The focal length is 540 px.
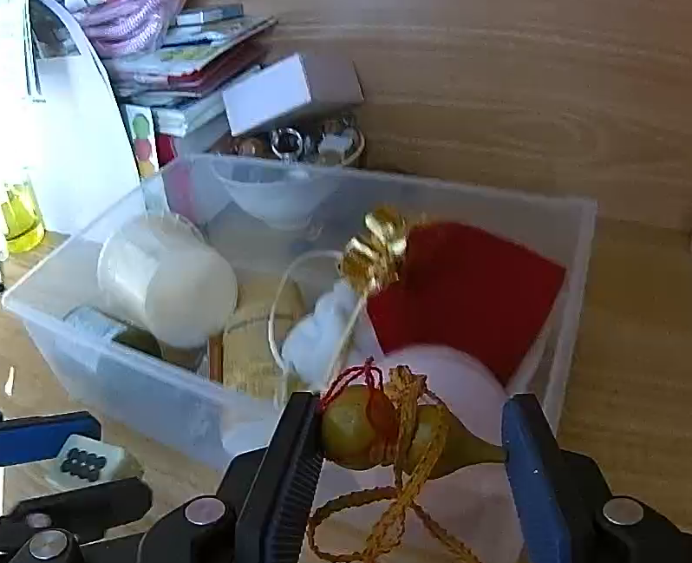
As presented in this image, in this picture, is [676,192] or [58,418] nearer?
[58,418]

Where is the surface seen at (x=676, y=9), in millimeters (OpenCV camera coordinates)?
(199, -171, 254)

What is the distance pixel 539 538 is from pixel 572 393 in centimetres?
18.7

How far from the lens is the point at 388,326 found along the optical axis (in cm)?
21.0

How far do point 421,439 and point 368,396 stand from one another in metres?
0.01

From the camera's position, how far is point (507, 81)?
33.4cm

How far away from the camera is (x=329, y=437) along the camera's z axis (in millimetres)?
113

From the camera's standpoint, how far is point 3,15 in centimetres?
26.2

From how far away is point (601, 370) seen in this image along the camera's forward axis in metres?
0.25

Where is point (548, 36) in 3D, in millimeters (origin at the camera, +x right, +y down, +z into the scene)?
(127, -160, 304)

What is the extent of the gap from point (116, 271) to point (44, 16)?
0.601 feet

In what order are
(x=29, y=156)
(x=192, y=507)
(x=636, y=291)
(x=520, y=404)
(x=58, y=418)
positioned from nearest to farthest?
(x=192, y=507)
(x=520, y=404)
(x=58, y=418)
(x=636, y=291)
(x=29, y=156)

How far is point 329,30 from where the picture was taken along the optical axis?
0.36 m

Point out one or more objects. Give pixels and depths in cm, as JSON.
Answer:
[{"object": "small yellow gourd charm", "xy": [392, 435], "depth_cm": 11.4}]

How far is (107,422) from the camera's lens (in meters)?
0.26

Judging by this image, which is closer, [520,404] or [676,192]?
[520,404]

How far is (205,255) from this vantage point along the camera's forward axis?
0.838ft

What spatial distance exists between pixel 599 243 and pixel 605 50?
132 millimetres
